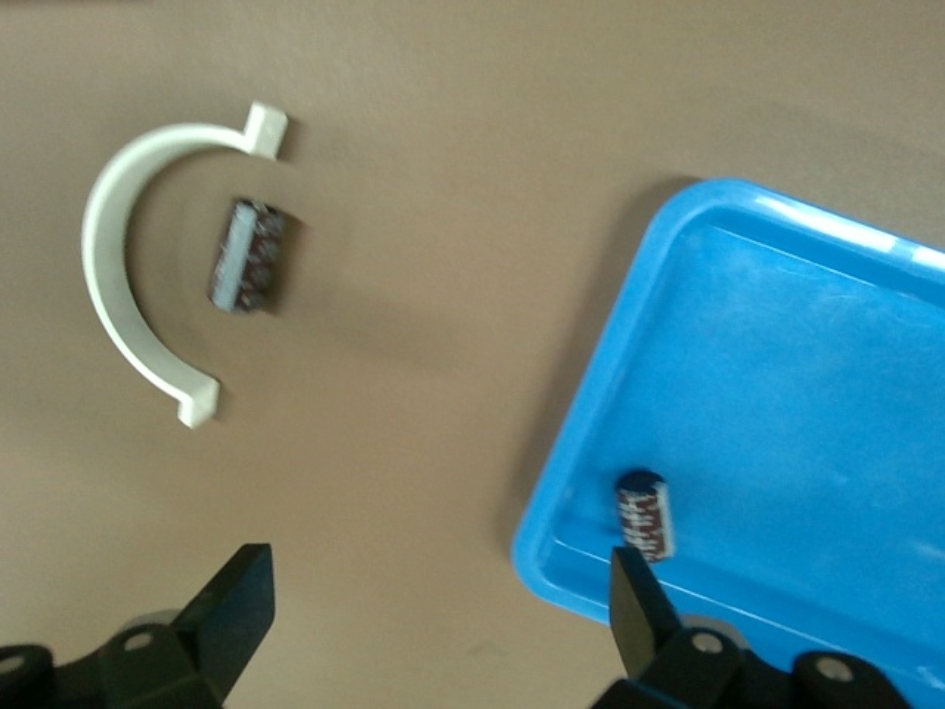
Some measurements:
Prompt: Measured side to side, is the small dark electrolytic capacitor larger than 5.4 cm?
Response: No.

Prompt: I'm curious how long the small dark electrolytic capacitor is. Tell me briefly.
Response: That's around 5.2 cm.

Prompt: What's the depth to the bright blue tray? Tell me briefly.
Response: Approximately 32.0 cm.

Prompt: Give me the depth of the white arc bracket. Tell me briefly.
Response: Looks like 35.6 cm.

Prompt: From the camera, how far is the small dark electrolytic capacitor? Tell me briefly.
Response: 32.4 cm or so.

